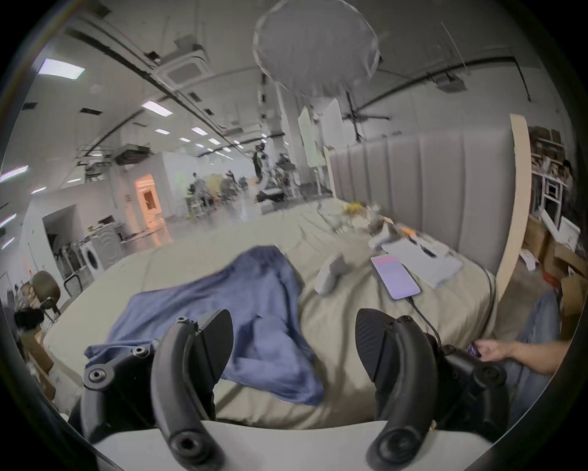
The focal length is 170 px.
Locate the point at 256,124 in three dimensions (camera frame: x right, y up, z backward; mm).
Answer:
(-1717, 5104, -6797)

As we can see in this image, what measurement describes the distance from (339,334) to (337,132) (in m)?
3.07

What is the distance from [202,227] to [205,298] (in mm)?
3897

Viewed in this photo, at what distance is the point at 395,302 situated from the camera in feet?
1.02

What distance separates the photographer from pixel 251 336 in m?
0.30

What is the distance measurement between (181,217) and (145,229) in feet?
5.90

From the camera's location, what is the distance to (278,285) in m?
0.42

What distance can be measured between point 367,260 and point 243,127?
27.527ft

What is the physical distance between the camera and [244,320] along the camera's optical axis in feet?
1.12

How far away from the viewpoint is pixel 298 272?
491 millimetres

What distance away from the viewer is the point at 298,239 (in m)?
0.70

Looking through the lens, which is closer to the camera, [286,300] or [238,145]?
[286,300]

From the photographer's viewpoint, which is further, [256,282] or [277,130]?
[277,130]

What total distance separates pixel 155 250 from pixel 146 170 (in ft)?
24.29

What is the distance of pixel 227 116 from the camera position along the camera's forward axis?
636.3 centimetres

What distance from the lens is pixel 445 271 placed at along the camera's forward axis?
322 millimetres

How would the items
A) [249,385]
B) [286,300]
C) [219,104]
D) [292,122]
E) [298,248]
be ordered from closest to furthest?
[249,385], [286,300], [298,248], [292,122], [219,104]

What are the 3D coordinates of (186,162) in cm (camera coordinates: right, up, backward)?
(-487.1, 333.5, -646.7)

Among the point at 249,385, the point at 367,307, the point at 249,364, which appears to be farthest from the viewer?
the point at 367,307

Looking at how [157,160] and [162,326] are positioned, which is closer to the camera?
[162,326]

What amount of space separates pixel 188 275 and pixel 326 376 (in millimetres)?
595

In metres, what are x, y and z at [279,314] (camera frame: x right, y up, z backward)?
(-0.031, -0.165, -0.338)

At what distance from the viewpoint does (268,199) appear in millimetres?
4063
